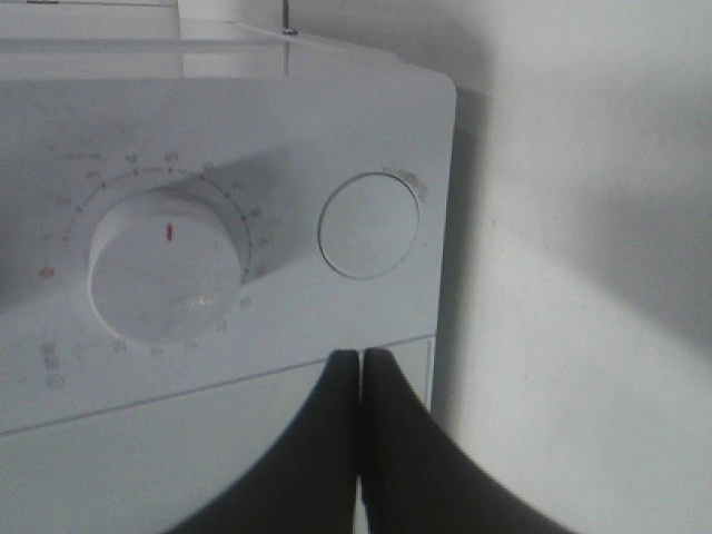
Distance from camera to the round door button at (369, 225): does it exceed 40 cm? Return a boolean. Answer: false
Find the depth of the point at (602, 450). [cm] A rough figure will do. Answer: 15 cm
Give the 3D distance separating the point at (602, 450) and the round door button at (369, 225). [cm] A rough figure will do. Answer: 9 cm
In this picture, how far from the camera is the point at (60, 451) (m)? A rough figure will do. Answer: 0.17 m
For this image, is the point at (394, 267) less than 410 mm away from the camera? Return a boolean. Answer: true
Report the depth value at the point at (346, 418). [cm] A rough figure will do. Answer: 9 cm
